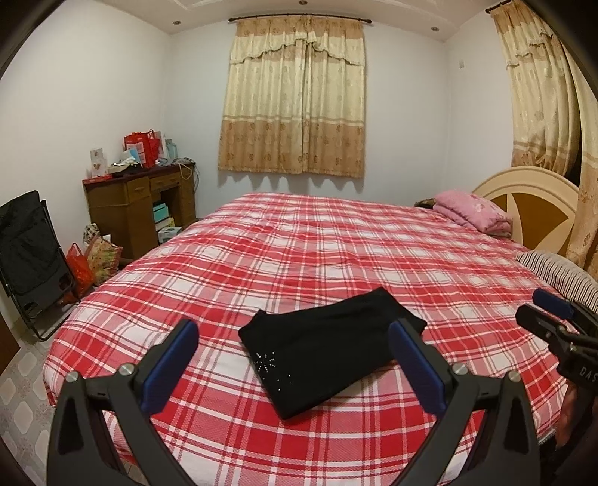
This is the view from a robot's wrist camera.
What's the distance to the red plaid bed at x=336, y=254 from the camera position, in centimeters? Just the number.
67
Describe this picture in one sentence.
A bedroom seen past gripper jaws, with a black piece of fabric lying on a large bed covered in red and white plaid, and a desk and a black chair off to the left.
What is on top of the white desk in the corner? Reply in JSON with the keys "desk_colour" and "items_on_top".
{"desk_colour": "brown, not white", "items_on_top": "a red bag and assorted clutter"}
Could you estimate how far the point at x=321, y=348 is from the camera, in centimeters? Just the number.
32
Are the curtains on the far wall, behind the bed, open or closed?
They are closed.
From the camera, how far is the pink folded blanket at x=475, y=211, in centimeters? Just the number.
107
